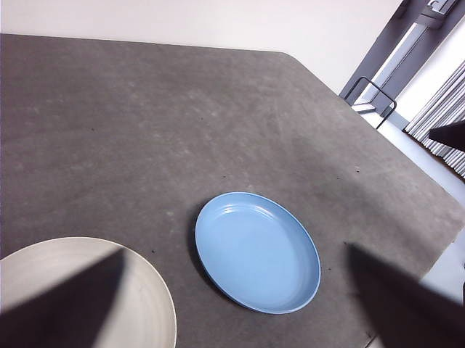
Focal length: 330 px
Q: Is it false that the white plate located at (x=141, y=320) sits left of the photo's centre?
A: No.
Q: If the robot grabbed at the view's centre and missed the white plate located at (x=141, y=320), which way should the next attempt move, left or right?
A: Left.
